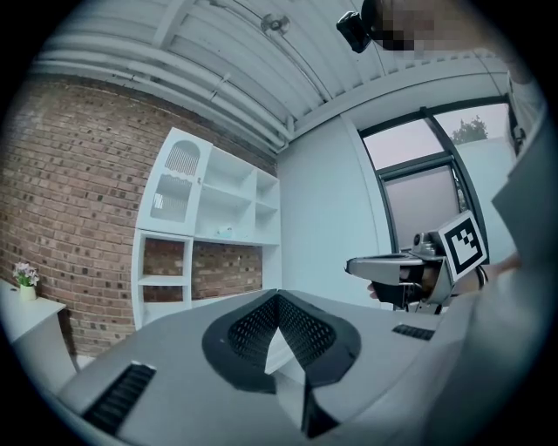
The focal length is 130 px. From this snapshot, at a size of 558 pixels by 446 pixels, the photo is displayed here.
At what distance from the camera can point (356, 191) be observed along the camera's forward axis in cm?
104.3

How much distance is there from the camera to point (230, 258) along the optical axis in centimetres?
109.9

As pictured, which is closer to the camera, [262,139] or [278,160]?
[262,139]

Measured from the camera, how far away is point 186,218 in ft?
2.006

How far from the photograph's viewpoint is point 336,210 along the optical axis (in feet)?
3.724

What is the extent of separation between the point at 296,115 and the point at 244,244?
1.734 metres

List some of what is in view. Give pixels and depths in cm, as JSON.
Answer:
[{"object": "tissue pack", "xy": [224, 231], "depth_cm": 82.3}]

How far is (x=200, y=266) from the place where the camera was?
89.5 cm

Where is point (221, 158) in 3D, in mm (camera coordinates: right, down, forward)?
(-449, -503, 904)

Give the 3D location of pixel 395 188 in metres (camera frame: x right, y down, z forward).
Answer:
(1.132, -0.340, 1.021)

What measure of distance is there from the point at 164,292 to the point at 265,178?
1216 mm

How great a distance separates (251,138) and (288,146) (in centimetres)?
47.6

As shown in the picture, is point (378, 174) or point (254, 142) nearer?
point (378, 174)

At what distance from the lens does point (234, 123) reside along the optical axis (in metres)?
1.175

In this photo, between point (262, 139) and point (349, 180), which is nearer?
point (349, 180)

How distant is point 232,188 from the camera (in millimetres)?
1131

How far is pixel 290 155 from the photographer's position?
1641 mm

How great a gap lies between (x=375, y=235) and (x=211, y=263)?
51.56 inches
